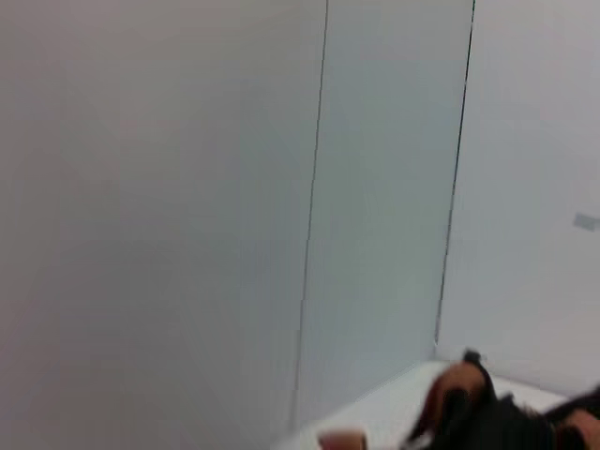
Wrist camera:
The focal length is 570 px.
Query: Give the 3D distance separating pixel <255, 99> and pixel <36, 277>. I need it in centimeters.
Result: 25.2 centimeters
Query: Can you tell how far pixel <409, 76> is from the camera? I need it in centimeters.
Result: 76.5 centimeters
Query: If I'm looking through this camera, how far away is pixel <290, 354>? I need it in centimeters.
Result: 63.7 centimeters
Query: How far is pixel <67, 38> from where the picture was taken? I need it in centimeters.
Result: 38.2 centimeters
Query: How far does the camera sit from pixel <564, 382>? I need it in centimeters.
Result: 86.5 centimeters
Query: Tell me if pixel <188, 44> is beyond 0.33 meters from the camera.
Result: yes
